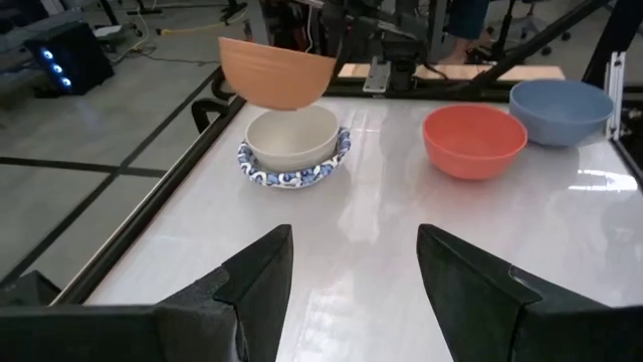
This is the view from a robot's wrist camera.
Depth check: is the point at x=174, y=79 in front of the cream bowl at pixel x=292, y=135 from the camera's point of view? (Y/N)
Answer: N
